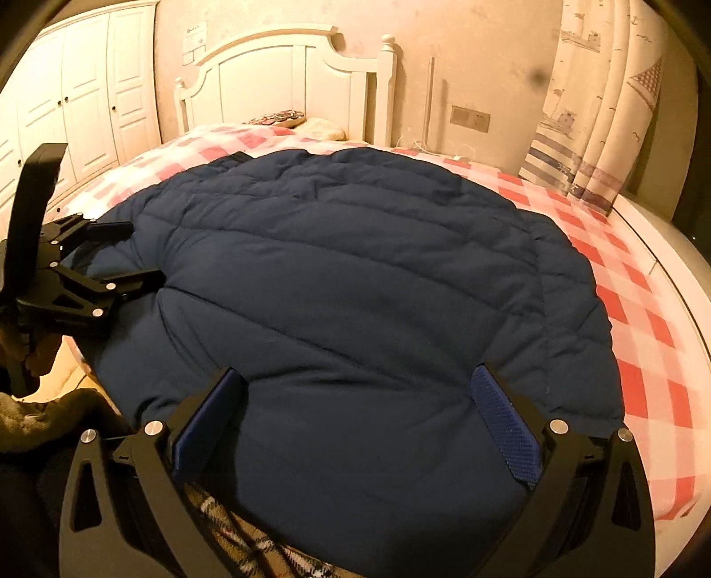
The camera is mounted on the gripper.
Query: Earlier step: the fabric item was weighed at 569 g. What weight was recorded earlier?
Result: The recorded weight was 569 g.
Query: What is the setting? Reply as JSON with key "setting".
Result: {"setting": "bedroom"}
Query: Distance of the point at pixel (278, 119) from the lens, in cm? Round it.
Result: About 88 centimetres
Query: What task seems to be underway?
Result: Handling or folding a quilted fabric item.
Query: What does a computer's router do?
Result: A router directs data between networks, such as a home network and the internet.
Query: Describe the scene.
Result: Black grippers hold up a large navy quilted item with a plaid fabric showing below it. Behind it is a bed with red-and-white checked bedding and a white headboard. White wardrobe doors stand on the left, and a patterned curtain hangs on the right.
